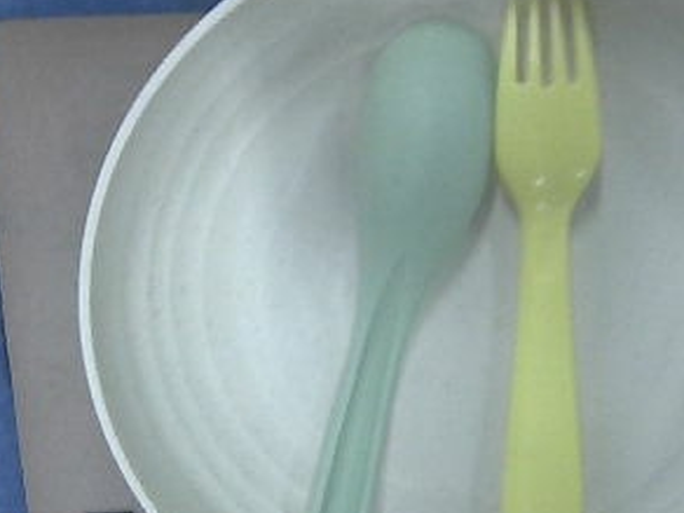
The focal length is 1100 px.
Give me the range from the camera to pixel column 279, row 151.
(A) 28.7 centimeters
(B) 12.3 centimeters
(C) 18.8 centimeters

(A)

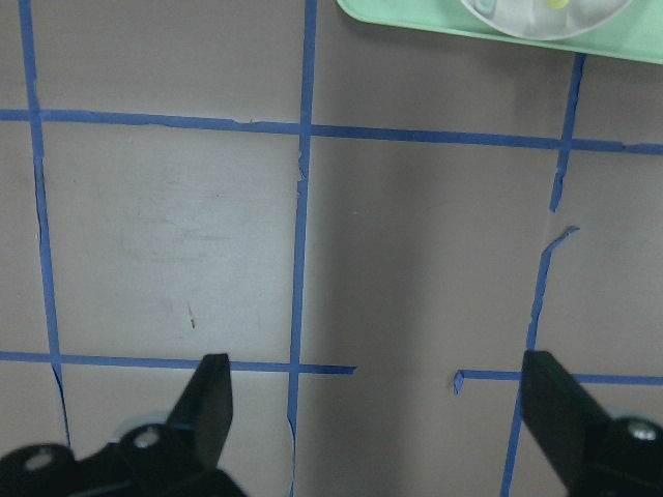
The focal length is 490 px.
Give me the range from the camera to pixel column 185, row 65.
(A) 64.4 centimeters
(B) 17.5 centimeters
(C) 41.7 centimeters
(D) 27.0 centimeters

(C)

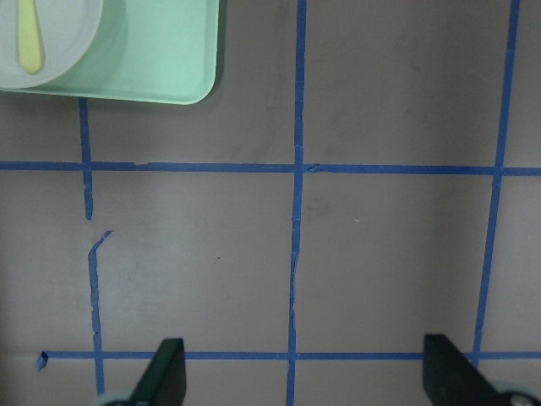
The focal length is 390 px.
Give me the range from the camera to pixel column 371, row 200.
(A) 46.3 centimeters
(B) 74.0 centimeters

(A)

